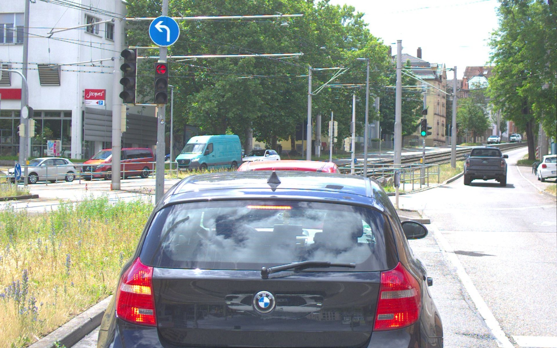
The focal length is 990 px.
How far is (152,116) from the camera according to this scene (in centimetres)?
7921

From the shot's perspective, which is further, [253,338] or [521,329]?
[521,329]

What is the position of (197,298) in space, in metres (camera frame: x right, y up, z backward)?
(-0.36, -0.59, -4.58)

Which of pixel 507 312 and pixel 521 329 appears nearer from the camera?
pixel 521 329

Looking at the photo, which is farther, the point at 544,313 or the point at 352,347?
the point at 544,313

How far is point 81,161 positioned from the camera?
2234 inches

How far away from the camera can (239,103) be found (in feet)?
234

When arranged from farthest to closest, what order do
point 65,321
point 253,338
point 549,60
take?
point 549,60 → point 65,321 → point 253,338

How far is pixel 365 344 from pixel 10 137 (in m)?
71.2

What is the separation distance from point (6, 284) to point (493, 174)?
3892cm

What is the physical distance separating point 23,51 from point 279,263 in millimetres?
68038

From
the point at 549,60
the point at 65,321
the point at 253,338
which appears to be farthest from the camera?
the point at 549,60

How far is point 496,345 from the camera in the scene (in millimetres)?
8162

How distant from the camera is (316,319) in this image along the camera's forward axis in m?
4.41

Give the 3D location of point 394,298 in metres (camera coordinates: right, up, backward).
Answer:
(0.54, -0.58, -4.52)

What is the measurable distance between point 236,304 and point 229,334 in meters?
0.14

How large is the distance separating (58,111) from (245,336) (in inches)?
2640

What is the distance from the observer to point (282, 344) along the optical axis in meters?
4.36

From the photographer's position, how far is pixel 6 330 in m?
7.47

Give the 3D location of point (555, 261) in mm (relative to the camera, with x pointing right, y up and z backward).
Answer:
(4163, -1353, -14826)

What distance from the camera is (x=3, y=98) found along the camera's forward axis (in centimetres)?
6147

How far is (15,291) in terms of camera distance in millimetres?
9360

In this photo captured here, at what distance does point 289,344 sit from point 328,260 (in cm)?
75
